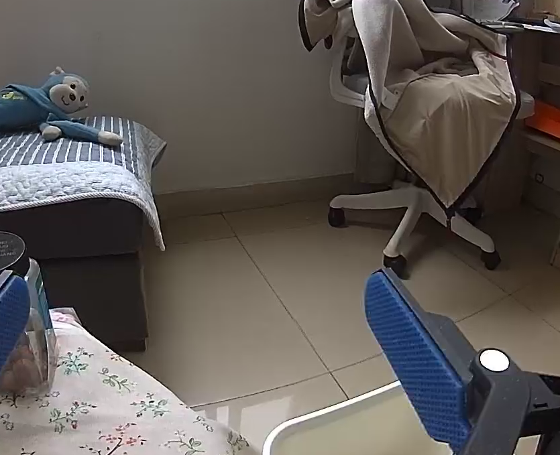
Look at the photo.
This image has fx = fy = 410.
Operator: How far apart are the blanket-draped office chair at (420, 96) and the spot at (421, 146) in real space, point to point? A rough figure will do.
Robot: roughly 0.11 m
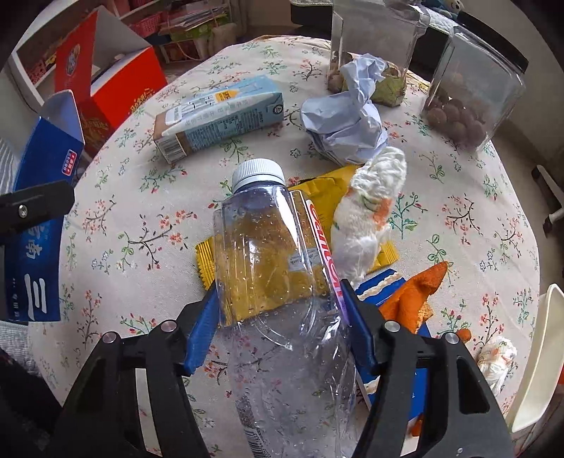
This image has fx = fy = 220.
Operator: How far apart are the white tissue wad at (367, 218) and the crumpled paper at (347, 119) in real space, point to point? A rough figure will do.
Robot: roughly 0.09 m
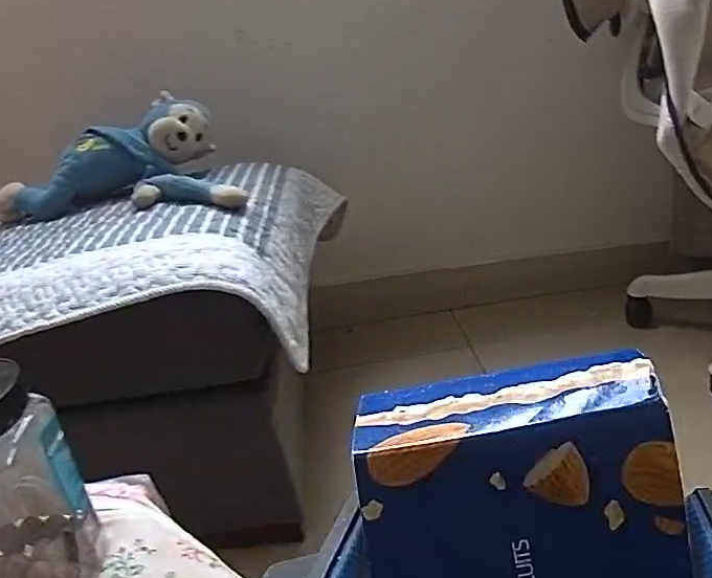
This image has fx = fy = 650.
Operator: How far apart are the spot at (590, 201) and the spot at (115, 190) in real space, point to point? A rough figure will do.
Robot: roughly 0.93 m
